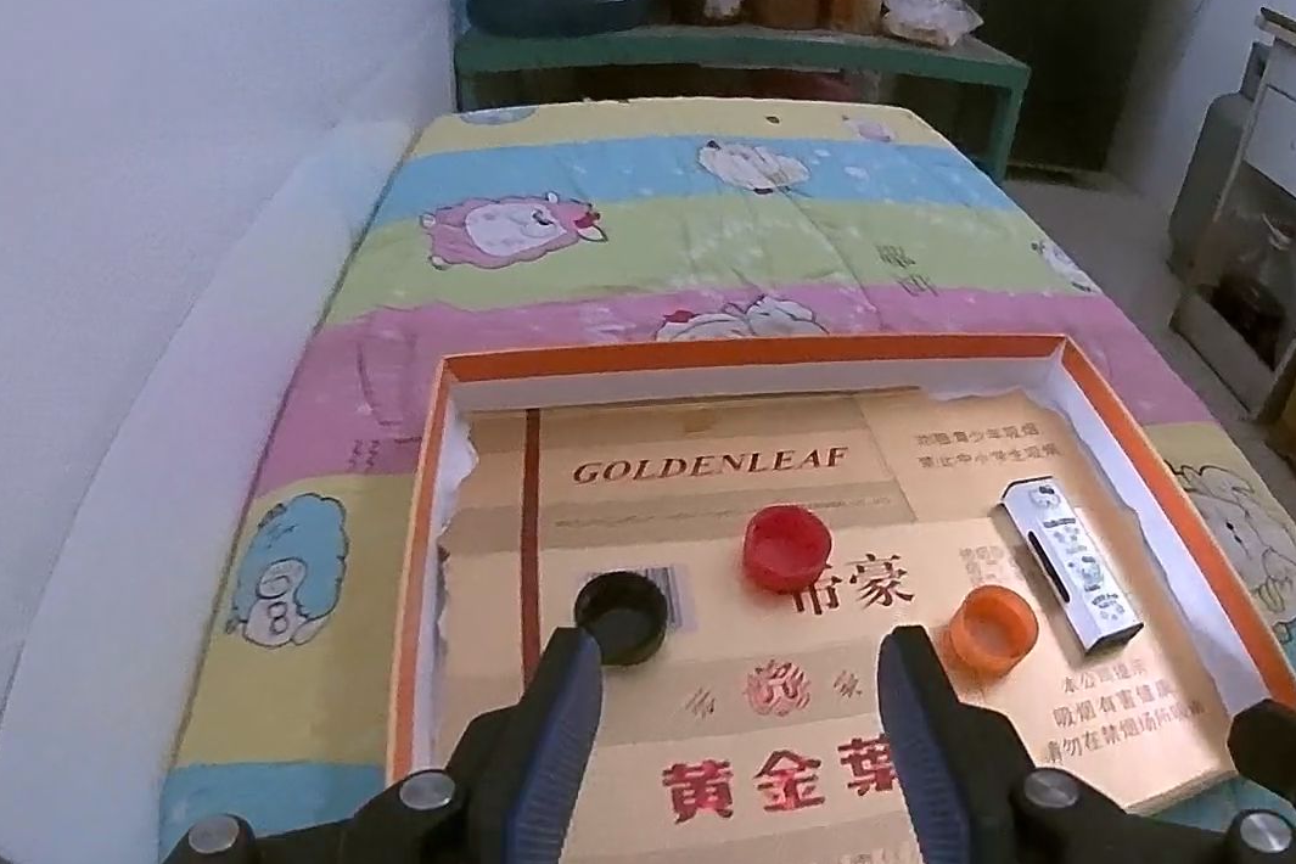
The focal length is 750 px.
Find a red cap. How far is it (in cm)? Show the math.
Pixel: (787, 546)
Edges: (741, 550), (831, 550)
Apparent span = 831 - 741 = 90 px
True span ~ 3.2 cm
Depth = focal length * true span / apparent span = 750 * 3.2 / 90 = 26.7 cm
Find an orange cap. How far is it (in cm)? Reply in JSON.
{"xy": [991, 629], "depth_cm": 25.0}
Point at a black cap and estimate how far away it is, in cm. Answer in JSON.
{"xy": [621, 615], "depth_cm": 23.6}
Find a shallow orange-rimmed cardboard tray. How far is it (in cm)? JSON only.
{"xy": [755, 349], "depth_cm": 32.5}
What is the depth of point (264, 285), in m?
0.309
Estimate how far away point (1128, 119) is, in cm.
202.3
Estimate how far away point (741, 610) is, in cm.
25.2
